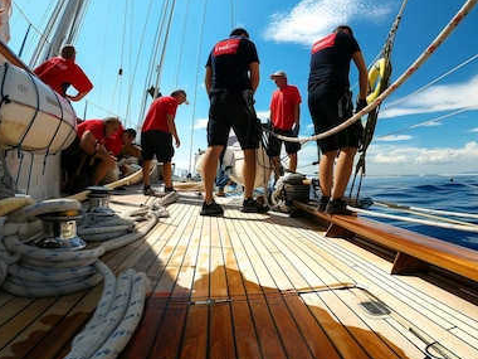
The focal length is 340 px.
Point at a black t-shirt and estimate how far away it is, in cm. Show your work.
Pixel: (332, 62)
Opposite edges: (318, 92), (345, 32)
Size in pixels = √((345 − 318)² + (92 − 32)²) = 66 px
True size ≈ 59.8 cm
Distance = focal length × true size ÷ size in pixels = 340 × 59.8 ÷ 66 = 308.1 cm
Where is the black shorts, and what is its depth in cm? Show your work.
Pixel: (332, 119)
Opposite edges: (321, 95), (347, 146)
Size in pixels = √((347 − 321)² + (146 − 95)²) = 57 px
True size ≈ 51.9 cm
Distance = focal length × true size ÷ size in pixels = 340 × 51.9 ÷ 57 = 309.6 cm
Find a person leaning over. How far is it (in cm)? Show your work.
Pixel: (336, 113)
Opposite edges: (333, 212), (336, 28)
Size in pixels = √((336 − 333)² + (212 − 28)²) = 184 px
True size ≈ 165.6 cm
Distance = focal length × true size ÷ size in pixels = 340 × 165.6 ÷ 184 = 306.0 cm
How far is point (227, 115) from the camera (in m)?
3.47
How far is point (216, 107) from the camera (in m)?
3.46
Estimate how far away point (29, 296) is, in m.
1.62
